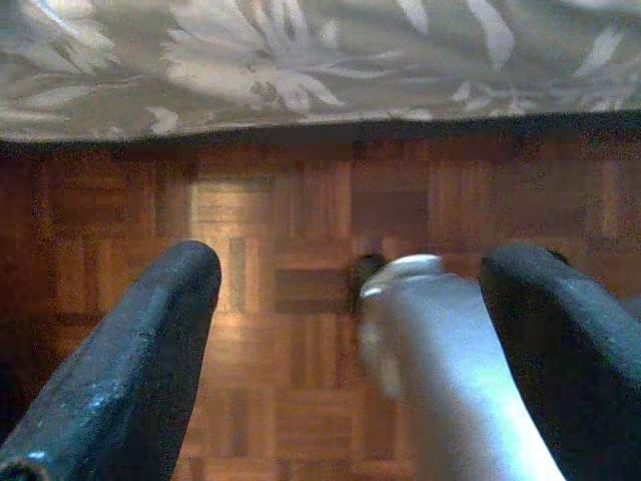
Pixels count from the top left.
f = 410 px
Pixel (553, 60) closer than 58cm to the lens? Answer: yes
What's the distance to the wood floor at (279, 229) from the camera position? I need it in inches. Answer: 25.8
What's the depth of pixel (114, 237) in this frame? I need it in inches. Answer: 26.5
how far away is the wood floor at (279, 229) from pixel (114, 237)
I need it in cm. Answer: 28.0
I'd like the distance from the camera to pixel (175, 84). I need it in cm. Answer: 33.8
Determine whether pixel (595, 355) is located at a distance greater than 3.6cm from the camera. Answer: yes
